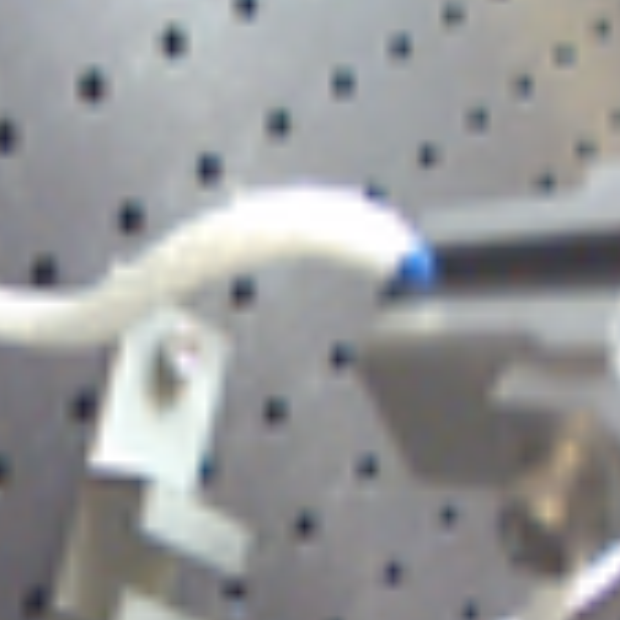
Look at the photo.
| camera-to-point at <171, 470> distance | 0.26 m. |
| estimated depth of the point at <138, 393> | 0.26 m. |
| the point at <393, 570>–the point at <138, 393> distance | 0.10 m. |
| the point at <337, 548> range from camera | 0.30 m. |
